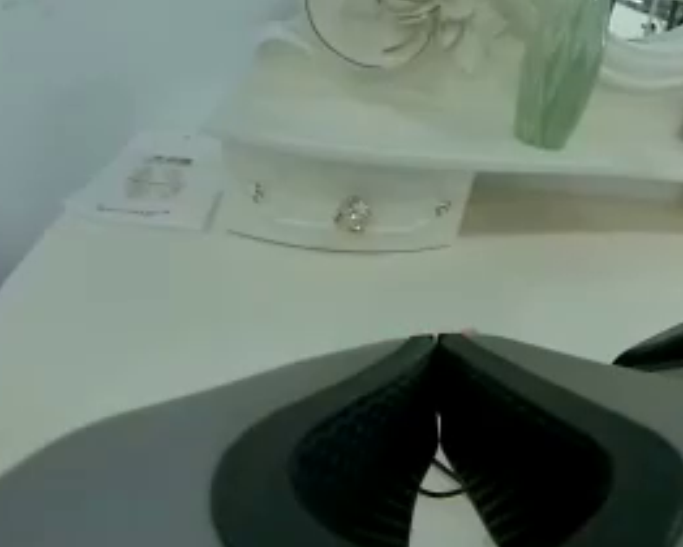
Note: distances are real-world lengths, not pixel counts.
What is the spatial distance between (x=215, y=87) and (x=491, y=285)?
30.5 cm

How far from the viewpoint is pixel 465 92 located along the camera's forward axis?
0.32 m

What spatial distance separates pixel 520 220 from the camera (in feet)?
1.14

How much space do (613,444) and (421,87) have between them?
32.2 cm

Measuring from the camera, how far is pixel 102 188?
0.31 m

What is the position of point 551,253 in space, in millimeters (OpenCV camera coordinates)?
(177, -10, 310)

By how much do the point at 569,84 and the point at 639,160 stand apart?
5.24 inches

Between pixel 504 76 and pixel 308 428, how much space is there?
34.8 cm

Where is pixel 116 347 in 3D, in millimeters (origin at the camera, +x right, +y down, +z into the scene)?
(-119, 43, 210)

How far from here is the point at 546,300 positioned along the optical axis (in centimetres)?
26.6

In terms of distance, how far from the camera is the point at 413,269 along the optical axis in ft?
0.93

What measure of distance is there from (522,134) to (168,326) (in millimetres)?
264

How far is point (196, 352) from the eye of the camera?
0.709 feet

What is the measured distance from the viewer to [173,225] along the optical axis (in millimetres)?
287

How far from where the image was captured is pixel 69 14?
30.0 cm

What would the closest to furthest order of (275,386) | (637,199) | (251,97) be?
(275,386) → (251,97) → (637,199)

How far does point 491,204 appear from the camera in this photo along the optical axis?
363mm

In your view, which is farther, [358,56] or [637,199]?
[637,199]

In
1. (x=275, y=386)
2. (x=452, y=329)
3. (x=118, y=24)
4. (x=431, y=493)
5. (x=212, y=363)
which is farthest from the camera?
(x=118, y=24)

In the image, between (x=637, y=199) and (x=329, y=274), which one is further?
(x=637, y=199)

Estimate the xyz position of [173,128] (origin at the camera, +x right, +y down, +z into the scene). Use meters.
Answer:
(-0.175, -0.136, 0.376)

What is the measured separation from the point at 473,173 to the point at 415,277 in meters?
0.09
